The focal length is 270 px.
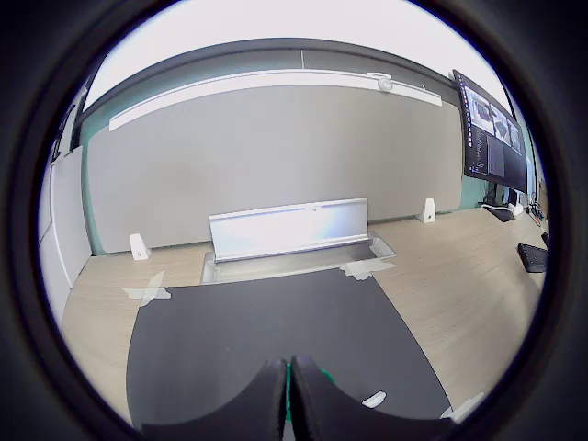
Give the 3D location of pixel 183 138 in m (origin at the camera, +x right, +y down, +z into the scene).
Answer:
(-0.204, -0.162, 0.397)

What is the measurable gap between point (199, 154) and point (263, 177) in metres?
0.128

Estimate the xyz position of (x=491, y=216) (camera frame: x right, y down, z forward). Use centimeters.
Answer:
(64.8, -3.8, 58.0)

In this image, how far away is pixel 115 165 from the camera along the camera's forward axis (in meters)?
0.375

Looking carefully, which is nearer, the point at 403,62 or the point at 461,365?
the point at 461,365

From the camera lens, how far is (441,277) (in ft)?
1.202

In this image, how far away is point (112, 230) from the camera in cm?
43.5

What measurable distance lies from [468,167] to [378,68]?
353 mm

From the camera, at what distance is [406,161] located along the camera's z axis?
1.629 ft

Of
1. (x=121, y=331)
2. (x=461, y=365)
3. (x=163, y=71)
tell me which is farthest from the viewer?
(x=163, y=71)

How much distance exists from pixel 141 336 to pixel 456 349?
44.1 cm

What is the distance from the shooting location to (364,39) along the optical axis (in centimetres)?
35.5

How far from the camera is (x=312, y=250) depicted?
499mm

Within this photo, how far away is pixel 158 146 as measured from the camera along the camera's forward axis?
0.390m

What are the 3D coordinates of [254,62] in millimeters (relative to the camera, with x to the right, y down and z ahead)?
(-79, -308, 373)

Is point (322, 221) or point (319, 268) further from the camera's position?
point (322, 221)

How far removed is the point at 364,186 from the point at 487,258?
1.117ft

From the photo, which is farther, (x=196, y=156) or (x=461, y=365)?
(x=196, y=156)

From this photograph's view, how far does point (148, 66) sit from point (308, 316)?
0.546 m

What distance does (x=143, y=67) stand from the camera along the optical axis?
28.2 cm

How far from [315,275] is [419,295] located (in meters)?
0.175

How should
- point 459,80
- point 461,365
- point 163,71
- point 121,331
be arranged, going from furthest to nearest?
point 459,80 → point 163,71 → point 121,331 → point 461,365

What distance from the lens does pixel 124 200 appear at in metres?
0.416
